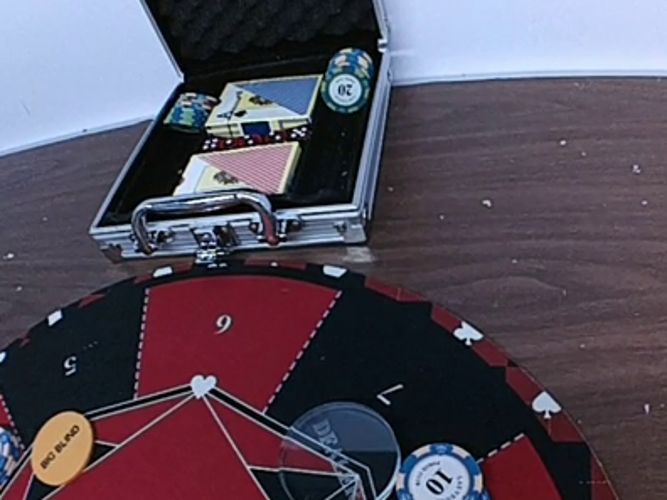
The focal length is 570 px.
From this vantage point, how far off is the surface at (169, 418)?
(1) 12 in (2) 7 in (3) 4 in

(1) 12 in

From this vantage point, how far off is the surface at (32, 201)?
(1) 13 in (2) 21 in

(2) 21 in

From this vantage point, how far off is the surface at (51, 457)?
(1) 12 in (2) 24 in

(1) 12 in

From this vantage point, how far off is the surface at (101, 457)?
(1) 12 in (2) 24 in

(1) 12 in

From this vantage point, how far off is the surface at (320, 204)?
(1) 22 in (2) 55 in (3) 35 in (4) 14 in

(4) 14 in

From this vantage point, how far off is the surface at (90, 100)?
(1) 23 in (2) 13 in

(1) 23 in

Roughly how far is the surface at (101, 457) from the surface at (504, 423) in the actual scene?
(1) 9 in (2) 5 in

(1) 9 in

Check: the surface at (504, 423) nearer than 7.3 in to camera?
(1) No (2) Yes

(1) No

